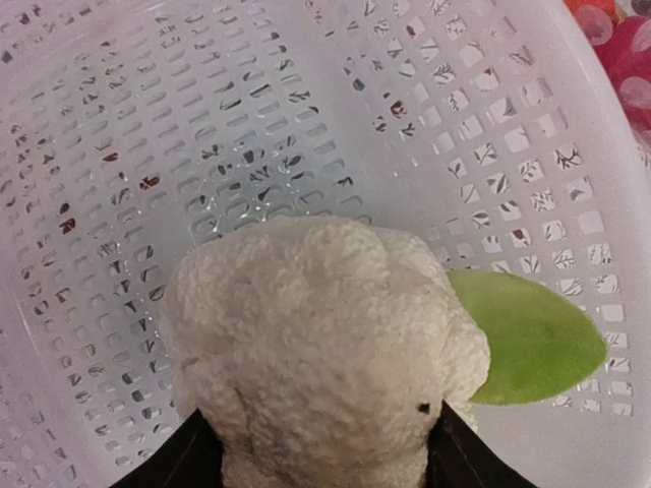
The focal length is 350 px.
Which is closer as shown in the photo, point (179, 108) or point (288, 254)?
point (288, 254)

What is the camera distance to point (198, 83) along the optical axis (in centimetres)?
15.1

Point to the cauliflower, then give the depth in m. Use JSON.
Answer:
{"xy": [315, 355], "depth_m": 0.069}

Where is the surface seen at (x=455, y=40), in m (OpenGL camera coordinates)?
(0.043, 0.065, -0.095)

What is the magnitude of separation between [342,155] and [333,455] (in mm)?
130

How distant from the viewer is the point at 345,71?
0.160 meters

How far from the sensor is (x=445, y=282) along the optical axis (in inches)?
3.71

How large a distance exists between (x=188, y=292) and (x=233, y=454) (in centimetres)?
4.3

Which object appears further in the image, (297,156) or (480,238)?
(297,156)

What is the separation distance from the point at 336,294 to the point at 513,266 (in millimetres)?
77

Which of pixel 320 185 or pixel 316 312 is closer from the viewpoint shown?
pixel 316 312

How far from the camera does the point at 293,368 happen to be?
7.0 cm

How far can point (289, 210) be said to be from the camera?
6.13 inches

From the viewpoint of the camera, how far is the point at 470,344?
0.088 meters

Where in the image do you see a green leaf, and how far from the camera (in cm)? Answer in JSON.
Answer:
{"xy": [529, 336], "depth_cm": 9.5}

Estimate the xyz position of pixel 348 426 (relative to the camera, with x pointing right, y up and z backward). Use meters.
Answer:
(0.005, -0.039, -0.065)

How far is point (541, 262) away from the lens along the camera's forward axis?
4.01 inches

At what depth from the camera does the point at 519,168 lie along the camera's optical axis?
0.096 meters

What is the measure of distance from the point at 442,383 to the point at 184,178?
13.3cm
